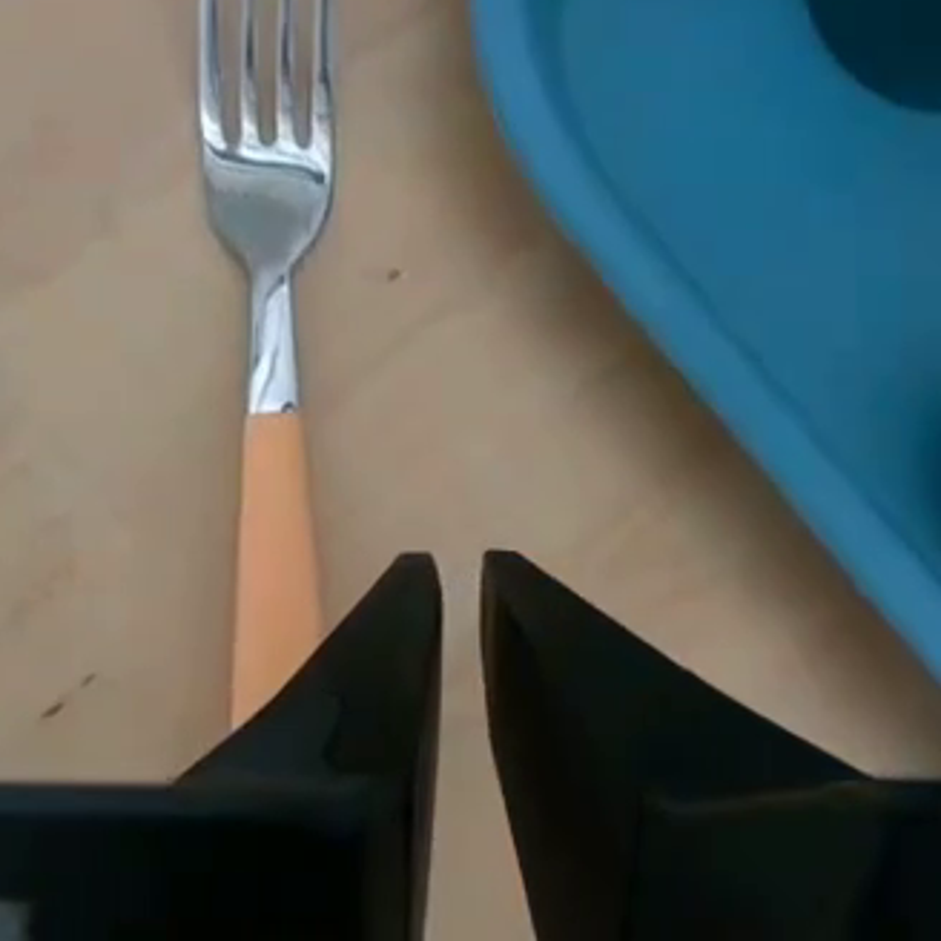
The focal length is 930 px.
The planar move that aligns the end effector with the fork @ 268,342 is 3 cm left and 1 cm up.
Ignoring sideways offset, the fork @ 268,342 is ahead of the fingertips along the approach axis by 6 cm.
